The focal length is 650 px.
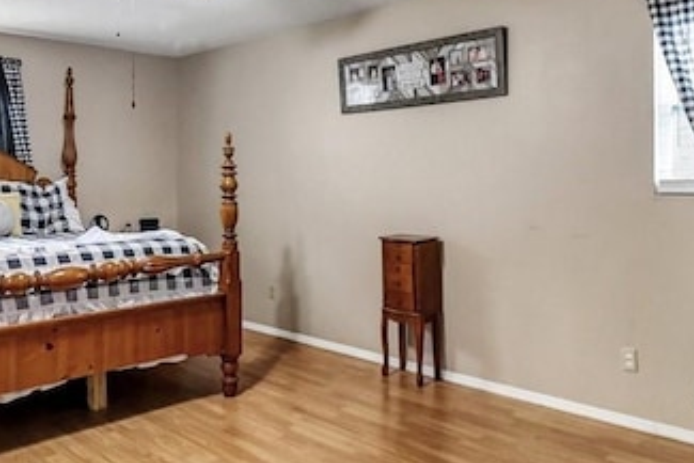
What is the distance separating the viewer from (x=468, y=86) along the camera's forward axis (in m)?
3.75

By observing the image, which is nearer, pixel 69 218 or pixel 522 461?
pixel 522 461

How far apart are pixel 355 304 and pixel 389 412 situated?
1.17m

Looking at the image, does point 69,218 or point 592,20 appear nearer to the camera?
point 592,20

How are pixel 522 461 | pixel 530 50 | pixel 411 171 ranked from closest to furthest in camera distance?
pixel 522 461 < pixel 530 50 < pixel 411 171

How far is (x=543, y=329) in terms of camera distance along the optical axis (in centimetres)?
356

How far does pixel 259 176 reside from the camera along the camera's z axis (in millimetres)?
5193

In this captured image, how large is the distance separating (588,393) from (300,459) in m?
1.53

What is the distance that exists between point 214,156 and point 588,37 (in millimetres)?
3329

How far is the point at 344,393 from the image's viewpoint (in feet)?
12.3

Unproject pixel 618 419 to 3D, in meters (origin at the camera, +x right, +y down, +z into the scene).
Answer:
(1.32, 0.91, 3.31)

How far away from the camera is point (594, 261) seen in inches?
131

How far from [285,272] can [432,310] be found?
153cm

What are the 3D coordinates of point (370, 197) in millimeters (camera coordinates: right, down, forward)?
(154, -240, 4401)

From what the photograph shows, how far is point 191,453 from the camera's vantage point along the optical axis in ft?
9.68

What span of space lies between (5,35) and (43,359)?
3.00 metres

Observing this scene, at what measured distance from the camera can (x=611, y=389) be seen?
333 cm

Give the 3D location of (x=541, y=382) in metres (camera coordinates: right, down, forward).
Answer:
(1.04, 0.80, 3.59)

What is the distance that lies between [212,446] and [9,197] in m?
2.48

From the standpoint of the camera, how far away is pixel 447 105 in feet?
12.8

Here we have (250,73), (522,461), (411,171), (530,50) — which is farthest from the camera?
(250,73)

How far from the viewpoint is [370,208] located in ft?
14.5

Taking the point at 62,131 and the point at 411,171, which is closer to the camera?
the point at 411,171
